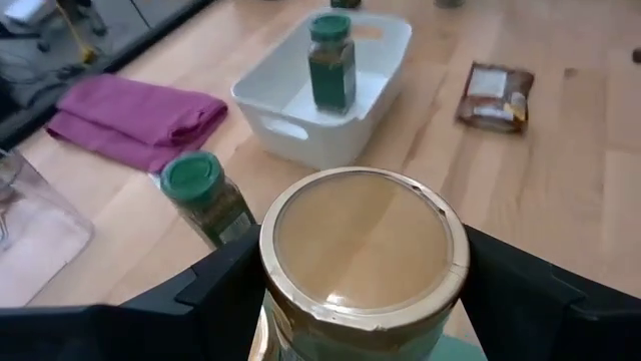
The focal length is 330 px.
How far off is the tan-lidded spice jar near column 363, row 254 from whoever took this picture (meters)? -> 0.091
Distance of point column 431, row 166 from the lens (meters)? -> 0.353
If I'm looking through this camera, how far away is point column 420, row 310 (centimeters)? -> 7.6
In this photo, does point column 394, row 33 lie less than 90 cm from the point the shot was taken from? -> yes
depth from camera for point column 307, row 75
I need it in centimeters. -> 45.2
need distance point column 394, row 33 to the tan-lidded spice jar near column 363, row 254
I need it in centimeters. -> 36.8
